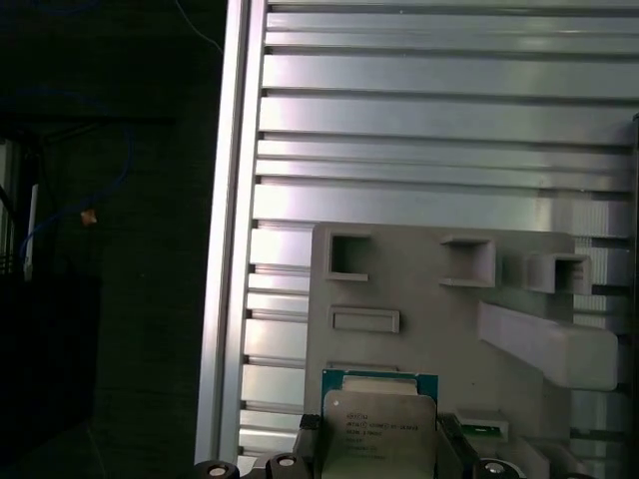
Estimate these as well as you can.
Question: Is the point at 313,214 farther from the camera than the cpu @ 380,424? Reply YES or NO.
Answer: YES

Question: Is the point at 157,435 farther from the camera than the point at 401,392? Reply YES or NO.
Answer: YES

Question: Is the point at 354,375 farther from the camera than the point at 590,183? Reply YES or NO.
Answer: NO

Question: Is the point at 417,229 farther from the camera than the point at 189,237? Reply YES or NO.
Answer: NO

